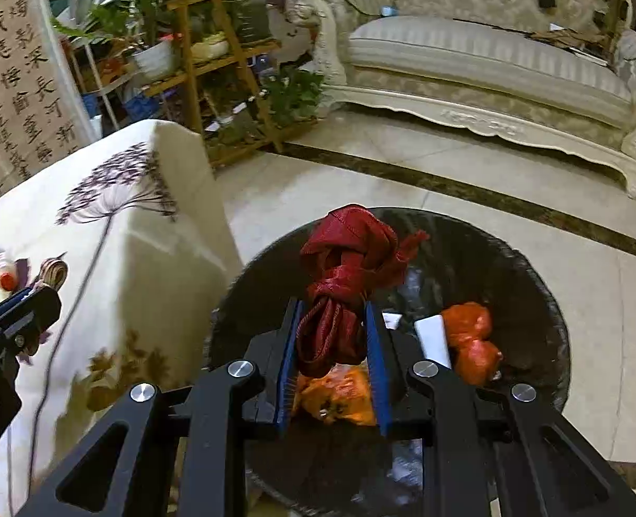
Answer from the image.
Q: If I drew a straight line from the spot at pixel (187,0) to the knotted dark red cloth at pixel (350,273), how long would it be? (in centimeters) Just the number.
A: 115.7
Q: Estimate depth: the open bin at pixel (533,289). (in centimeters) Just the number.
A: 22.0
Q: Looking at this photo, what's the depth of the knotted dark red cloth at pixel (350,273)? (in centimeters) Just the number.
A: 11.6
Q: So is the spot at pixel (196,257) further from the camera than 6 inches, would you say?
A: yes
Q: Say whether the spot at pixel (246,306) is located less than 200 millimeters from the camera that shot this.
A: no
